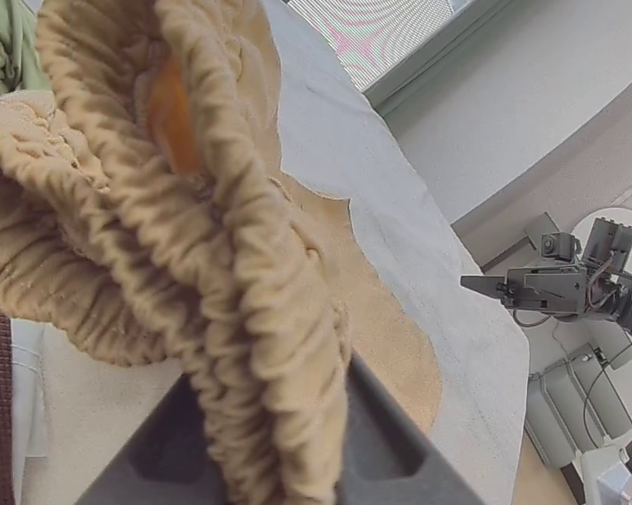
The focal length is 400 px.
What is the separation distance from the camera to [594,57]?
171.5 cm

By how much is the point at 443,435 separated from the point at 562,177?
2.59m

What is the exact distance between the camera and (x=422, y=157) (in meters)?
2.19

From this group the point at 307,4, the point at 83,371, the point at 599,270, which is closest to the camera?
the point at 83,371

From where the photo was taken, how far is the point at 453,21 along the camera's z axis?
183.5cm

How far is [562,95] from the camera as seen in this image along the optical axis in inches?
71.82

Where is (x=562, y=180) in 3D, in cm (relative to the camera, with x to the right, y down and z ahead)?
(163.8, -38.2, 245.1)

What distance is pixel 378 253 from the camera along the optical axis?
22.15 inches

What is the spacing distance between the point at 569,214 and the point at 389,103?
56.61 inches

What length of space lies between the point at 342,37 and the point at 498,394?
1632mm

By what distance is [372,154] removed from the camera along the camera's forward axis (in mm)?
895

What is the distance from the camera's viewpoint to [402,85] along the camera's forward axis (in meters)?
2.04

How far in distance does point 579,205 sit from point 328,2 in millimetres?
2087

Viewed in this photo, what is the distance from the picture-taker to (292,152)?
0.49m

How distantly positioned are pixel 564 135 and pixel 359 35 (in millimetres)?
1187

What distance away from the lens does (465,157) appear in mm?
2085

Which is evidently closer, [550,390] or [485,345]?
[485,345]

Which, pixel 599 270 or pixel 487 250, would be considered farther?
pixel 487 250

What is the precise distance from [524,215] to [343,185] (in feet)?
7.86

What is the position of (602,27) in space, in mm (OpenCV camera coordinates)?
(1578, -1054, 1664)

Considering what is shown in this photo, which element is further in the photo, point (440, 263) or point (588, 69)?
point (588, 69)

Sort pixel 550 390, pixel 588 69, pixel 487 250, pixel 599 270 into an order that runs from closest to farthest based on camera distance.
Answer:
pixel 599 270, pixel 588 69, pixel 550 390, pixel 487 250

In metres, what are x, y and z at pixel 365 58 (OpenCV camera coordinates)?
(0.282, -0.993, 1.919)
